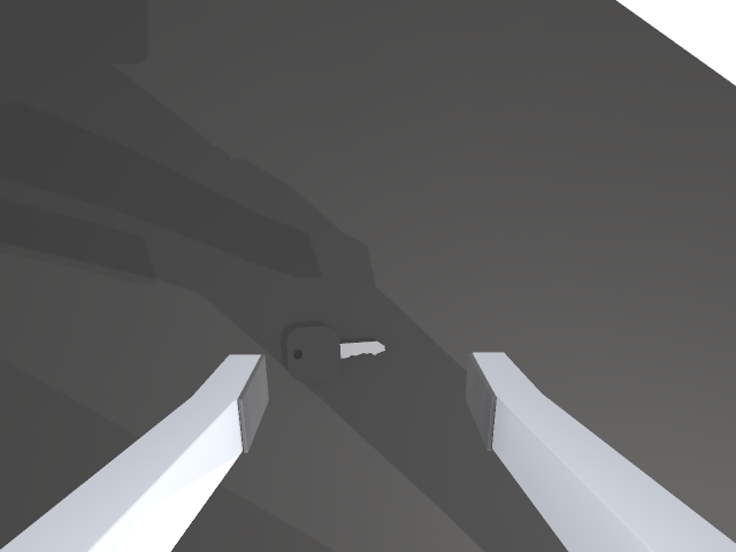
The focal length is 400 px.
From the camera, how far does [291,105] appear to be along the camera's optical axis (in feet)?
0.604

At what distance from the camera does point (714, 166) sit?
190mm

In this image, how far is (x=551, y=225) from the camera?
0.183 meters

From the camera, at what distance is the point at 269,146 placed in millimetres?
182

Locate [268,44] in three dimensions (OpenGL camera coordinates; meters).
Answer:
(-0.046, 0.108, -0.187)

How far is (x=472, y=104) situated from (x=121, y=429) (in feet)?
0.684

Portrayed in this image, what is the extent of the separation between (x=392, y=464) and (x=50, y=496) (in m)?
0.138

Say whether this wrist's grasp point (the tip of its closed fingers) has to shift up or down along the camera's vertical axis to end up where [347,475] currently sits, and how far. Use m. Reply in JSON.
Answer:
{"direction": "down", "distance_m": 0.054}

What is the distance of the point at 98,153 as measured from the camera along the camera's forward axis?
7.00 inches

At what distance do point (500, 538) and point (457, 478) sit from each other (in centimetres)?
3.0

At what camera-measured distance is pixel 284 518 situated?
165 mm

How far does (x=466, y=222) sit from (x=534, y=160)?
4.4 centimetres

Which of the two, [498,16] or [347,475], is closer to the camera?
[347,475]

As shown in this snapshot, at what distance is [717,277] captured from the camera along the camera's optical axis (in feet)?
0.603

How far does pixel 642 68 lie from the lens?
0.636 ft

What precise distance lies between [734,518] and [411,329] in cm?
16.0

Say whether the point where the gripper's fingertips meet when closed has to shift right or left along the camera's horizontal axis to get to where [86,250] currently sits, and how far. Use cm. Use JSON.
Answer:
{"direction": "left", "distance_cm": 12.0}

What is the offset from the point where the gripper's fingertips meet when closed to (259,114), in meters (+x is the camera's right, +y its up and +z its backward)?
(-0.049, 0.102, -0.067)

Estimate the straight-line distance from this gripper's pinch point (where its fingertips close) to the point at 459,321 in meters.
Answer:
0.073

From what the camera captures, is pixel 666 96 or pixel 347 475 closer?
pixel 347 475

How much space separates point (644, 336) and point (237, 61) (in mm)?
222

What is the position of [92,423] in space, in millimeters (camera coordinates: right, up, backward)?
(-113, -61, -165)

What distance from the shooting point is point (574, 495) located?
0.070 m

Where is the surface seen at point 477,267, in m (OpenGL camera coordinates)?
(0.049, 0.004, -0.180)
